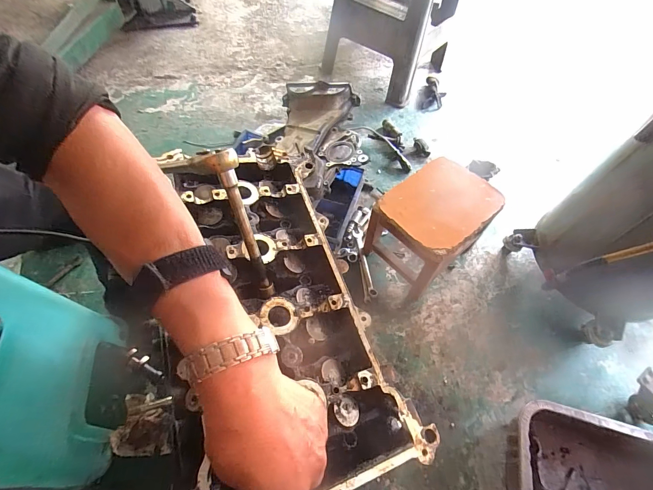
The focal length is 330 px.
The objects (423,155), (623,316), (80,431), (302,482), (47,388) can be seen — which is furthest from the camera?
(423,155)

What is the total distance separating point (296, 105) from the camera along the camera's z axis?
3.230ft

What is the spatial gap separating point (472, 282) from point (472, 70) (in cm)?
111.1

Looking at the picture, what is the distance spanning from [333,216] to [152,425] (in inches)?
27.39

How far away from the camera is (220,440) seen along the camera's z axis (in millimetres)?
211

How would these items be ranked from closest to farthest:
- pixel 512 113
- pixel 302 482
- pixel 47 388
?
1. pixel 302 482
2. pixel 47 388
3. pixel 512 113

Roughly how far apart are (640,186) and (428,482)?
766 millimetres

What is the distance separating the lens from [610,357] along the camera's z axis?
0.868 m

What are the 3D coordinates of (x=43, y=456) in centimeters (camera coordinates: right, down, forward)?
(-45.6, 34.2, 53.7)

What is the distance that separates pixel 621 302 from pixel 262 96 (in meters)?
1.357

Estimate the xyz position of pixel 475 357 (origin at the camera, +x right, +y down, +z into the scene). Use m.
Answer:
(0.391, 0.295, 0.854)

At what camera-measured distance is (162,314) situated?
222mm

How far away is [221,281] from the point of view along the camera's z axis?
243 millimetres

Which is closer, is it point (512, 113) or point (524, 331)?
point (524, 331)

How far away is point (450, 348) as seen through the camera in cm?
86.7

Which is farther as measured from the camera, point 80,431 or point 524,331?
point 524,331

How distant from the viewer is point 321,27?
1708mm

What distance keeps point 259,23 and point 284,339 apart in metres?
1.809

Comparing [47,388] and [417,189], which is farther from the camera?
[417,189]

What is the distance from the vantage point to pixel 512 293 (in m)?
0.970

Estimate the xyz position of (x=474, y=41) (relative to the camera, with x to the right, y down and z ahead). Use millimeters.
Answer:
(648, -889, 1418)

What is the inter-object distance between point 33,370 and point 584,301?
1.175 meters

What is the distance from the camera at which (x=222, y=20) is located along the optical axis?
65.18 inches
